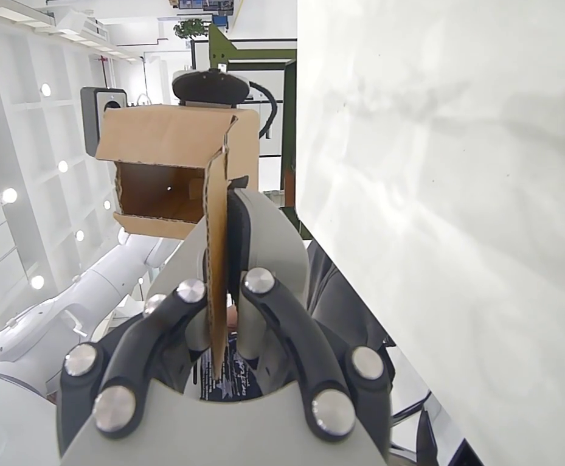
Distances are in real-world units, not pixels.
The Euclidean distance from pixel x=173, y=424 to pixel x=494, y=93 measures 10 inches.
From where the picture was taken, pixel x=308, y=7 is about 18 inches away.
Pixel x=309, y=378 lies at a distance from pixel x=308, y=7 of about 23 inches.
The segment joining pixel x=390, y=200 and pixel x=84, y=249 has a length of 221 inches.
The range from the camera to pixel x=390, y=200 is 13 inches.
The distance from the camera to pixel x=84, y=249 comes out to 183 inches.
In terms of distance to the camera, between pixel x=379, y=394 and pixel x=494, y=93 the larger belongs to pixel x=494, y=93.
